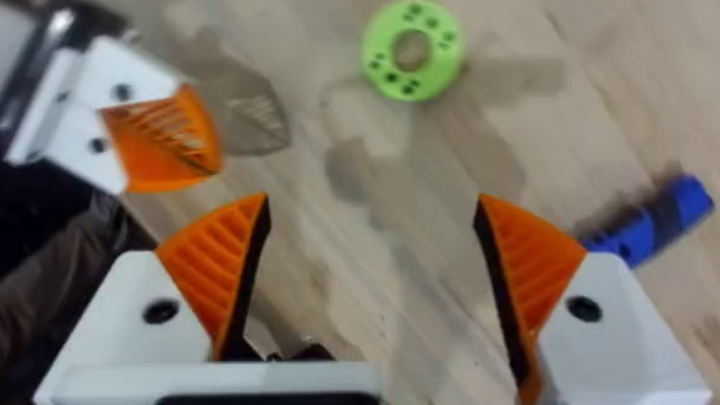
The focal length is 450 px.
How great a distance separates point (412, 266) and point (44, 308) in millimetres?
1003

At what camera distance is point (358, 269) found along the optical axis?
0.507m

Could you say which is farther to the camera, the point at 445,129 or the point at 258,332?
the point at 258,332

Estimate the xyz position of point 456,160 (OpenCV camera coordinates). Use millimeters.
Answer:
(100, -43, 464)

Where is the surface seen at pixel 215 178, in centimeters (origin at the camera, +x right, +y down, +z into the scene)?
(-15.6, -2.7, 48.6)

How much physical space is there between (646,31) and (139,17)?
1.607 feet

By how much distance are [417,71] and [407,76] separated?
1.1 cm

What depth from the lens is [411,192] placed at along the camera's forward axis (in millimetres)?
477

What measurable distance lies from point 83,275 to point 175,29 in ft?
3.313

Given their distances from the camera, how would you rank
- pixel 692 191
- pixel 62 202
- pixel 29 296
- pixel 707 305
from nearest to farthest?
pixel 692 191 → pixel 707 305 → pixel 29 296 → pixel 62 202

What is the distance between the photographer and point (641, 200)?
461mm

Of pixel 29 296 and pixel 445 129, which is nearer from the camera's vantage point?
pixel 445 129

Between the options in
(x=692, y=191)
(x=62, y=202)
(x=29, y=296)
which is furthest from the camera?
(x=62, y=202)

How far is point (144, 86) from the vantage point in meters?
0.271

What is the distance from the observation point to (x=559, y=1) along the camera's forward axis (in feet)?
1.352

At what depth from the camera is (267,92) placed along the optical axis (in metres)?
0.456

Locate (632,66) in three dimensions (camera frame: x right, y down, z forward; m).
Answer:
(0.261, -0.130, 0.424)

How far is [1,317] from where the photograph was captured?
976mm

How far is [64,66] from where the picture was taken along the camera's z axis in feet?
0.844

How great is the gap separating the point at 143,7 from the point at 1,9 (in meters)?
0.219

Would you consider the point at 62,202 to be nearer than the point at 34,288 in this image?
No

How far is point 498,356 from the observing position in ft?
1.731

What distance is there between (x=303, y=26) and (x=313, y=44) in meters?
0.019
